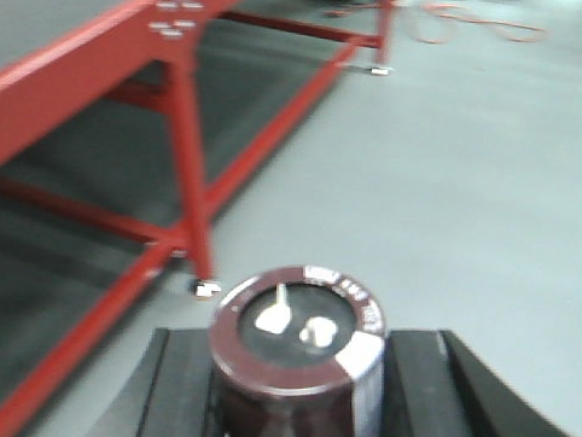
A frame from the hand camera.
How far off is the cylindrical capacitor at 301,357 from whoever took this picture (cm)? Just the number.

11.1

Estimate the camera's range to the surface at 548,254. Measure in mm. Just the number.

1648

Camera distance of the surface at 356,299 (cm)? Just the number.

12.1

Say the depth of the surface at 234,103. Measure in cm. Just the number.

231.8

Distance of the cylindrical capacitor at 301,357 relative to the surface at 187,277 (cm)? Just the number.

151.2

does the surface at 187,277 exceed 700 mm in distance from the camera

Yep.

